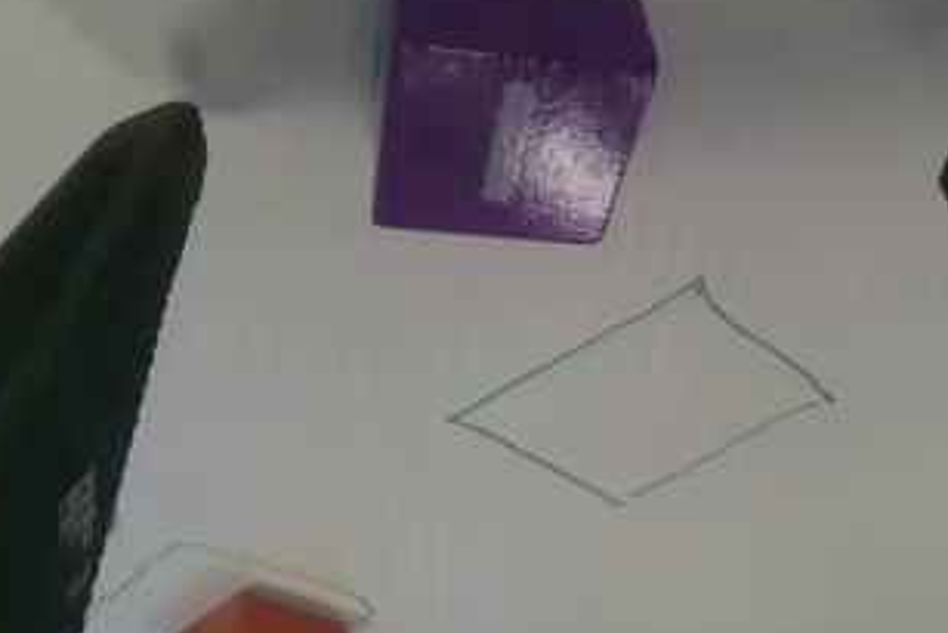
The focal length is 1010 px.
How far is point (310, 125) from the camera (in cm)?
13.5
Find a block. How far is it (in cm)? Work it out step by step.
Pixel: (520, 60)
Edges: (387, 96), (639, 120)
Span in pixels = √((639 - 387)² + (120 - 96)²) = 253 px
Actual span ≈ 2.9 cm
Depth = focal length · actual span / span in pixels = 1010 · 2.9 / 253 = 11.6 cm
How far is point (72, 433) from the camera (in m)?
0.088
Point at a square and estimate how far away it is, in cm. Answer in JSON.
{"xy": [671, 387], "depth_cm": 17.6}
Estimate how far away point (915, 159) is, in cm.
14.3
